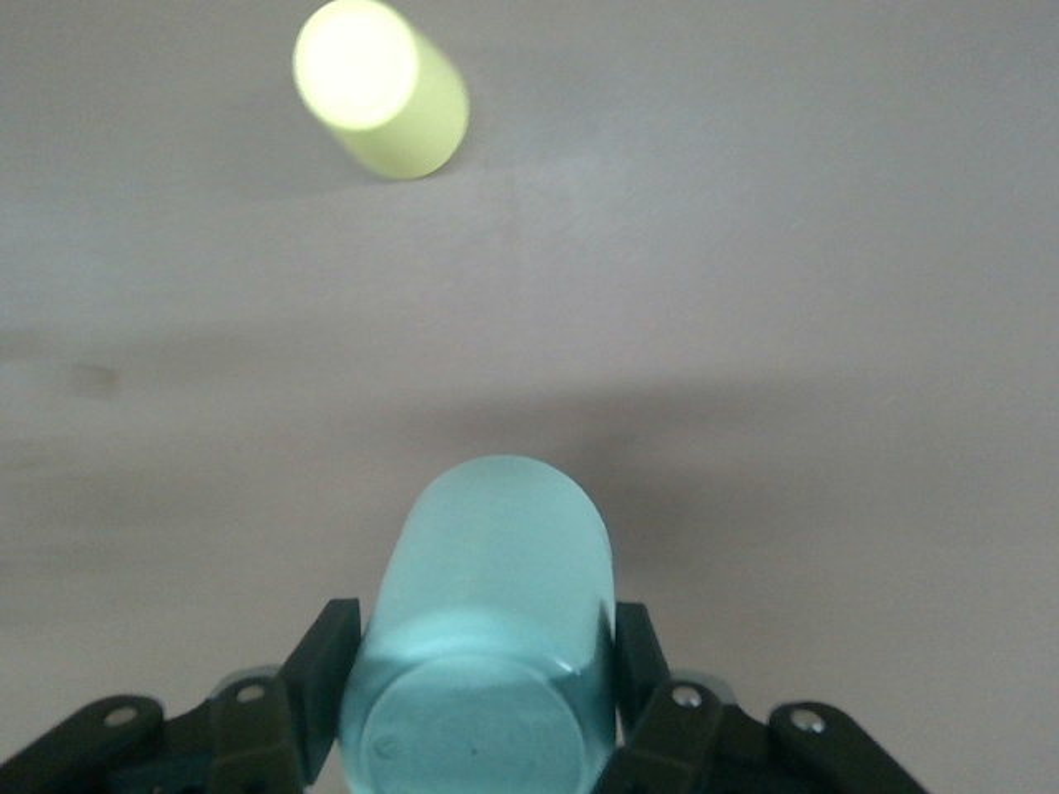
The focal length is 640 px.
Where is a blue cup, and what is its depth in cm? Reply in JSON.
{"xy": [480, 693], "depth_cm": 11.4}
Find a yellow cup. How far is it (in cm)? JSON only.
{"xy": [381, 86], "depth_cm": 28.5}
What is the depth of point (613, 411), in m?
0.387
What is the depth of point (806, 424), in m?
0.381
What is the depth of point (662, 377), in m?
0.382
